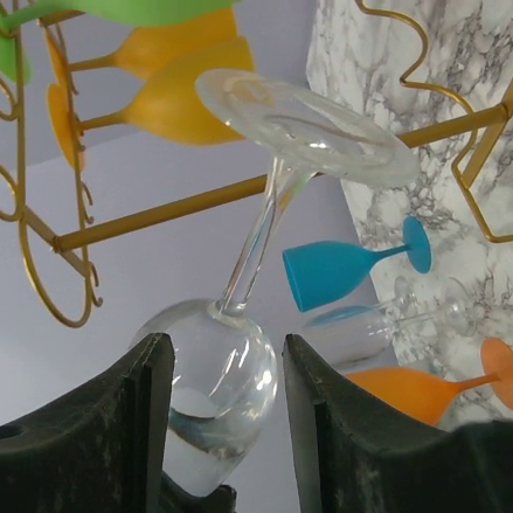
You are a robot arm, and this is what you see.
- the stem at <285, 180> L/R of the fingertips: right
- TCP approach distance the stem at <285, 180>: 1.1 inches
